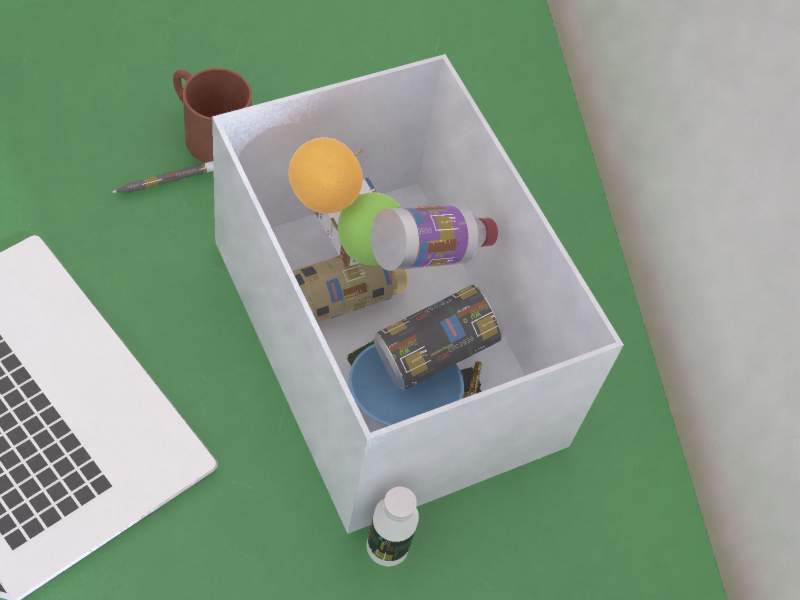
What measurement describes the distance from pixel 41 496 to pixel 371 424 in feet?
1.120

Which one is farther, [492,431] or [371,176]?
[371,176]

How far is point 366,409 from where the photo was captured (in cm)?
126.4

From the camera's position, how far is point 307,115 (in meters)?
1.278

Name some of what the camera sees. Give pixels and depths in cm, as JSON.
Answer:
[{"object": "can", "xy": [439, 336], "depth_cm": 124.5}]

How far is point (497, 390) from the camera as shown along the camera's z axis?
1.094 meters

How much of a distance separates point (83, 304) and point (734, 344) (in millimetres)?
691

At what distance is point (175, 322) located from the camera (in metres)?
1.345

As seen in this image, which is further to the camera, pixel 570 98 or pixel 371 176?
pixel 570 98

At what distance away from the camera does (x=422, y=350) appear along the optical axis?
124.2 cm

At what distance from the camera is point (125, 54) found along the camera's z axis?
1.540 metres

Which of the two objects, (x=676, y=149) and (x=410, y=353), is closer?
(x=410, y=353)

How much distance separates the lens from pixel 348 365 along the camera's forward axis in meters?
1.330

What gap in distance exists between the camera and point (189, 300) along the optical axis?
1.362 metres

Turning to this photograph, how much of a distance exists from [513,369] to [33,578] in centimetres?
54.4

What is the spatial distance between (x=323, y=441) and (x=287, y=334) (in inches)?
4.38

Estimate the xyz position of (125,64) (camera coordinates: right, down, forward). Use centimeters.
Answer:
(-34.2, -29.3, 153.2)

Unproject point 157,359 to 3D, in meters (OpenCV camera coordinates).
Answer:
(-0.260, 0.064, 1.319)
